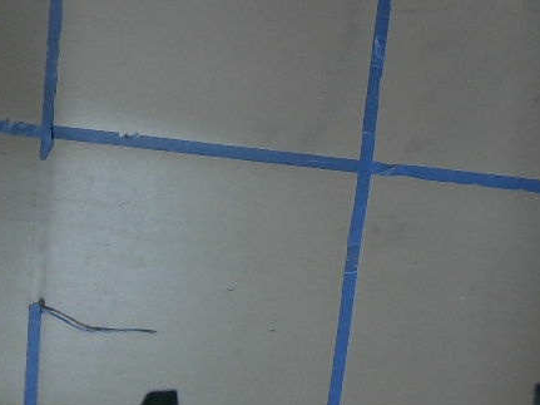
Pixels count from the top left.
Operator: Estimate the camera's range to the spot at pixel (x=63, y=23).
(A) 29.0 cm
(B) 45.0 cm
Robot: B
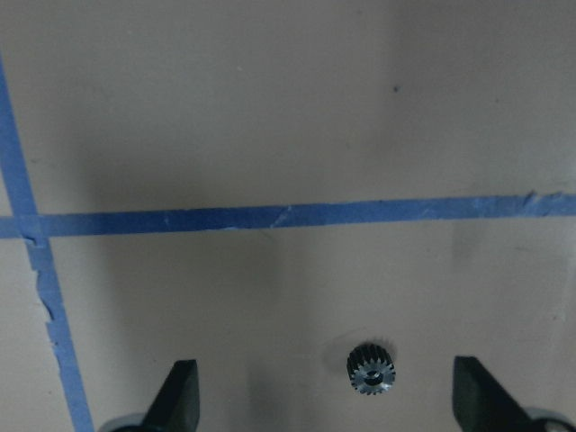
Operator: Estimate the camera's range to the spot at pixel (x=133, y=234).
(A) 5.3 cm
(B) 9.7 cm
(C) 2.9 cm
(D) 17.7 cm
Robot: D
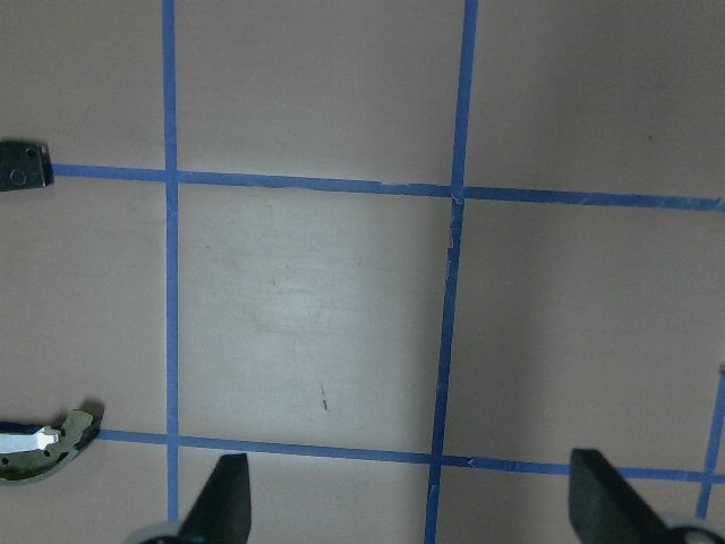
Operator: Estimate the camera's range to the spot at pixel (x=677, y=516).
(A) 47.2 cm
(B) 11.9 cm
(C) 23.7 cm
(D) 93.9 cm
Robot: A
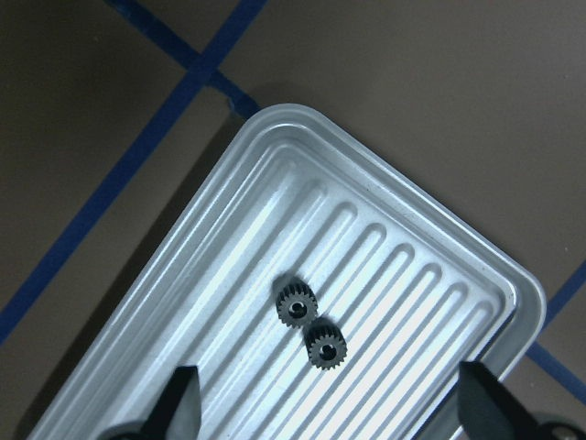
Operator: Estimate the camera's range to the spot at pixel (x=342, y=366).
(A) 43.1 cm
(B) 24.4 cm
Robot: B
